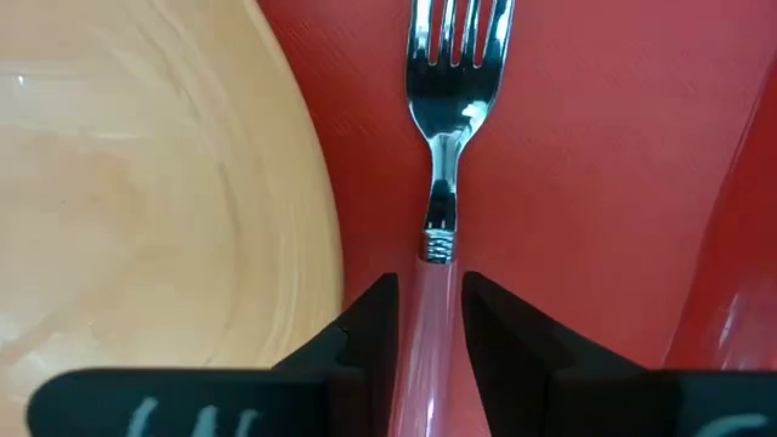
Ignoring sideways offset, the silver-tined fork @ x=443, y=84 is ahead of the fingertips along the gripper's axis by 8mm.
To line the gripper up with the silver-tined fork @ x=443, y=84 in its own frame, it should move 3mm to the right and 53mm up.
